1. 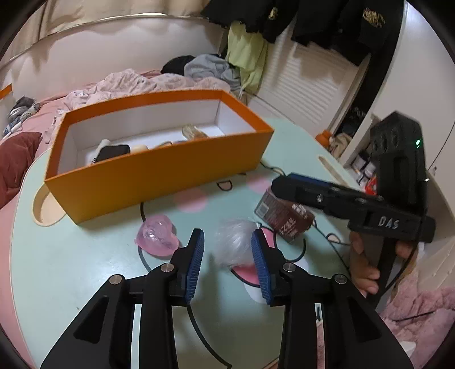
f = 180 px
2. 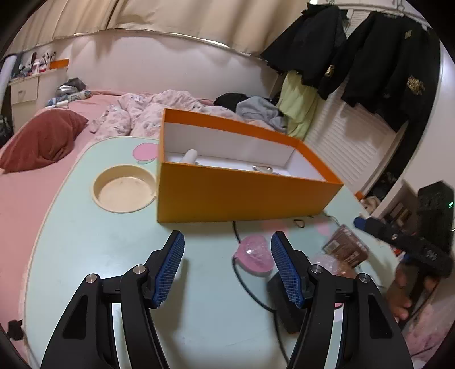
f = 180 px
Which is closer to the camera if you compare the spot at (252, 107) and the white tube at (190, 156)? The white tube at (190, 156).
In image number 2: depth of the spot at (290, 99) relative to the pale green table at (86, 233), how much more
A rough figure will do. About 90 cm.
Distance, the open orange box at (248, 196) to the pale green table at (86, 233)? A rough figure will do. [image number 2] About 15 cm.
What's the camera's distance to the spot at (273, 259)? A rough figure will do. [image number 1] About 8 cm.
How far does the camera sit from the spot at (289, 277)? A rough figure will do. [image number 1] About 7 cm.
